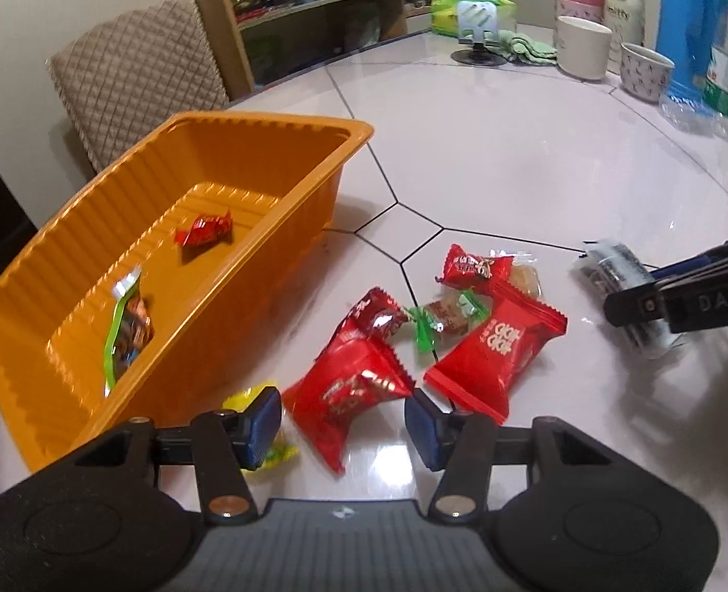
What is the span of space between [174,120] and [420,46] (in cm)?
45.8

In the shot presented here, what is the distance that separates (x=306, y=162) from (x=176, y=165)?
0.142 metres

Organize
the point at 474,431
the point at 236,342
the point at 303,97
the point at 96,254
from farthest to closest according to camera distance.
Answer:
the point at 303,97, the point at 96,254, the point at 236,342, the point at 474,431

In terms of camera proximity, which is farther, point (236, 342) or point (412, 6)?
point (412, 6)

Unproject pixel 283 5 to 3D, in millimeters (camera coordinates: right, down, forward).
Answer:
(-207, -794, 819)

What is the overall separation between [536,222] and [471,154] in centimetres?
9.9

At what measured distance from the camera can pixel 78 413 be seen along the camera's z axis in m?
0.188

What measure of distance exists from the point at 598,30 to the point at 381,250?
0.527 meters

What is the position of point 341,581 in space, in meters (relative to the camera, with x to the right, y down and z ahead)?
(-0.002, 0.040, 0.043)

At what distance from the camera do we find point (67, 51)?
0.599m

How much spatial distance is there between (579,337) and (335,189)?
0.600 feet

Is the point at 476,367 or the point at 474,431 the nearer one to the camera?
the point at 474,431

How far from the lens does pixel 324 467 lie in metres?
0.173

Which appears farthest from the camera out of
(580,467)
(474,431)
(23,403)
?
(23,403)

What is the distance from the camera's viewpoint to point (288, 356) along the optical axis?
0.215m

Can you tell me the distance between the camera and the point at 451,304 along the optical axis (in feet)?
0.670

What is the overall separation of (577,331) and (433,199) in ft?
0.478

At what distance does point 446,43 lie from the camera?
56.5 centimetres

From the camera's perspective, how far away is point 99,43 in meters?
0.648

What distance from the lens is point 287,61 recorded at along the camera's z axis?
122.0 centimetres

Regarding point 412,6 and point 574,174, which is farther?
point 412,6

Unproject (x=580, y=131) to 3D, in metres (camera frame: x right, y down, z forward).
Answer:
(0.233, -0.174, 0.340)

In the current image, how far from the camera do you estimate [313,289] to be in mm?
244
